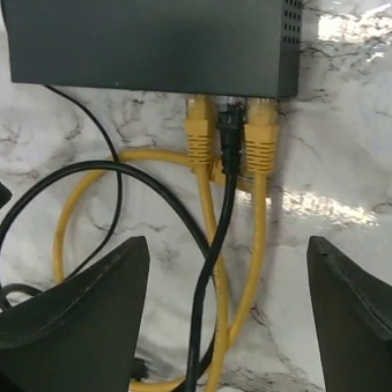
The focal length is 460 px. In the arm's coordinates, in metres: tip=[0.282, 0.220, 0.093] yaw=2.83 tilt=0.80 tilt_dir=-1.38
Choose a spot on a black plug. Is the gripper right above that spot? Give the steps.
Black plug: at (231, 128)
Where the gripper would land: (304, 200)
Gap right in the picture ≈ -0.029 m
Gap up in the picture ≈ 0.035 m
Picture right, in the arm's axes = (cos(yaw), sin(yaw)) = (cos(2.83), sin(2.83)) = (-0.952, 0.307)
Picture up, in the arm's axes = (-sin(yaw), cos(yaw)) = (-0.307, -0.952)
Move = gap right × picture right + gap up × picture up = -0.029 × (-0.952, 0.307) + 0.035 × (-0.307, -0.952) = (0.017, -0.042) m
Goal = tip + move = (0.282, 0.220) + (0.017, -0.042) = (0.299, 0.178) m
Distance to move = √(0.017² + (-0.042)²) = 0.045 m
Lined up (within 0.02 m)? 0.045 ≥ 0.02, so no
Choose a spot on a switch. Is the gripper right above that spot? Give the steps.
Switch: at (150, 1)
Where the gripper would land: (304, 200)
Gap right in the picture ≈ -0.062 m
Gap up in the picture ≈ 0.090 m
Picture right, in the arm's axes = (cos(yaw), sin(yaw)) = (cos(2.83), sin(2.83)) = (-0.952, 0.307)
Picture up, in the arm's axes = (-sin(yaw), cos(yaw)) = (-0.307, -0.952)
Move = gap right × picture right + gap up × picture up = -0.062 × (-0.952, 0.307) + 0.090 × (-0.307, -0.952) = (0.031, -0.105) m
Goal = tip + move = (0.282, 0.220) + (0.031, -0.105) = (0.313, 0.115) m
Distance to move = √(0.031² + (-0.105)²) = 0.109 m
Lined up (within 0.02 m)? 0.109 ≥ 0.02, so no
